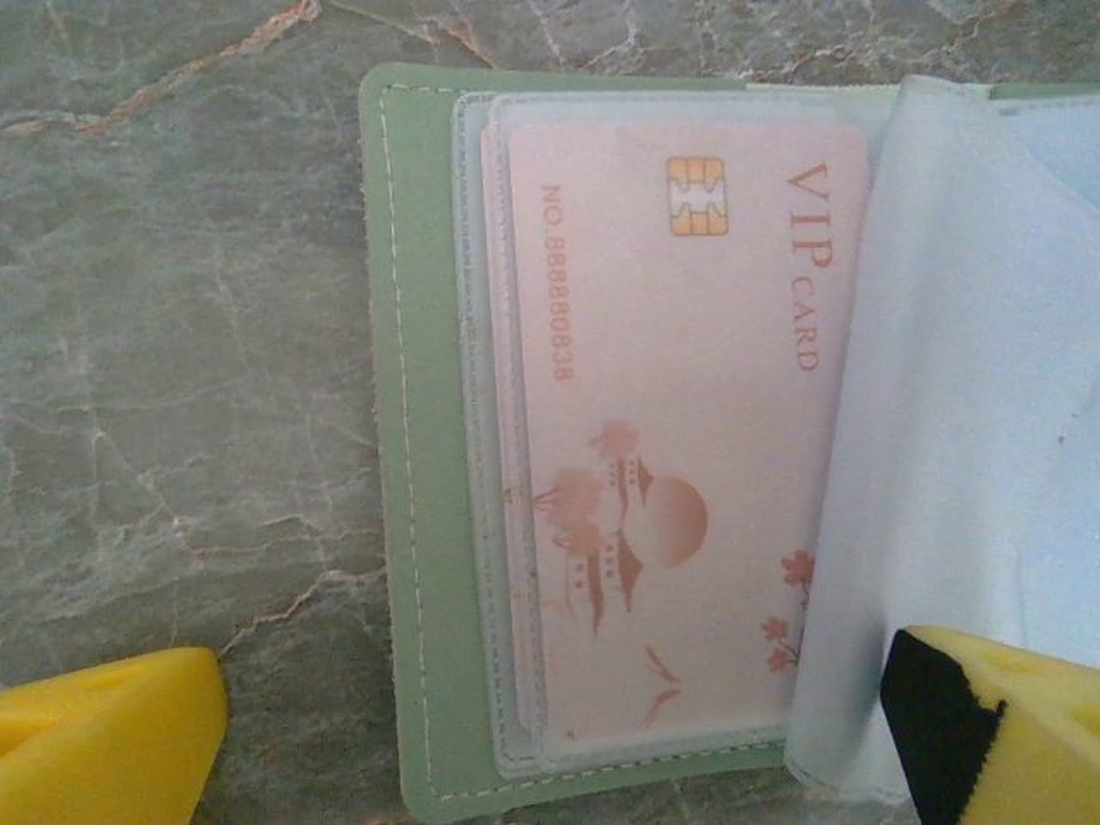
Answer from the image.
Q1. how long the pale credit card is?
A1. I'd guess 8.8cm.

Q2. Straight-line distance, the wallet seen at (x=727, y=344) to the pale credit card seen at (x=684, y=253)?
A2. 1.4cm

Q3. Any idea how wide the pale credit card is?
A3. It measures about 4.5cm.

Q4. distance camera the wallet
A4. The camera is 9.7cm from the wallet.

